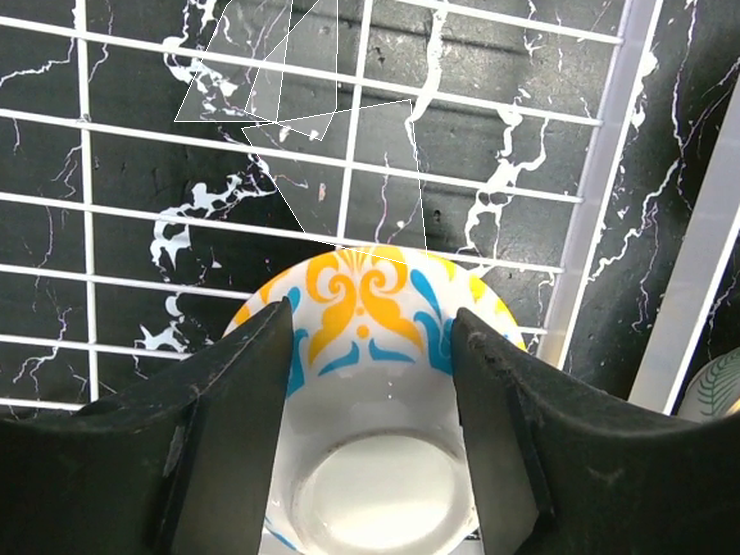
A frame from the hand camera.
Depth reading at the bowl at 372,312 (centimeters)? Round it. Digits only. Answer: 14
